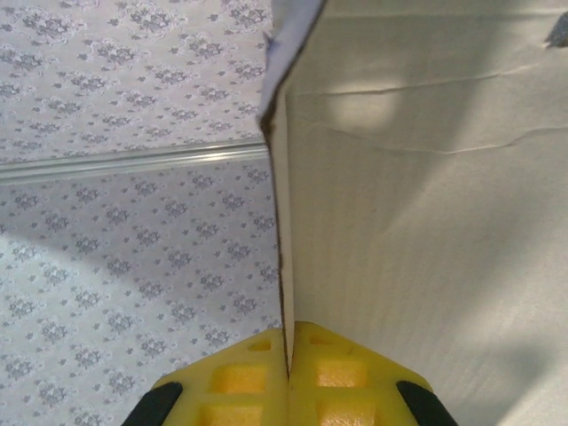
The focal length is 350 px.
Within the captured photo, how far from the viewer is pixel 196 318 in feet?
2.392

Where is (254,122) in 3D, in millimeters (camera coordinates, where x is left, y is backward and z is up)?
(67, -749, 196)

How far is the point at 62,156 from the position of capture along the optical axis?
2.503 feet

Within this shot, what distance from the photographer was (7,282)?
2.376 ft

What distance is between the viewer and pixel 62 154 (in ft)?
2.475

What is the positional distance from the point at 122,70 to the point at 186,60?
0.102m

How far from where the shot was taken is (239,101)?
0.668 metres

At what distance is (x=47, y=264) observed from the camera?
0.739 metres

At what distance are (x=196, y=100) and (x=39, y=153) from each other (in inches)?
14.94

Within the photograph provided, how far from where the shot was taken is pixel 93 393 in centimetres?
67.4

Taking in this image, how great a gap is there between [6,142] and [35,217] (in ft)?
0.564

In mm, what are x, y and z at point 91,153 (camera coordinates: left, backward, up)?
(430, -765, 134)

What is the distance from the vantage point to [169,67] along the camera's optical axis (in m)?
0.550

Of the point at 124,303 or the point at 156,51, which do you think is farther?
the point at 124,303

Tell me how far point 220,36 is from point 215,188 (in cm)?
37.4

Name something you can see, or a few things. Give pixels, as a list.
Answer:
- upright cardboard wall [427,221]

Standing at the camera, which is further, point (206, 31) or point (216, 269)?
point (216, 269)

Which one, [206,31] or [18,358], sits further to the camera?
[18,358]
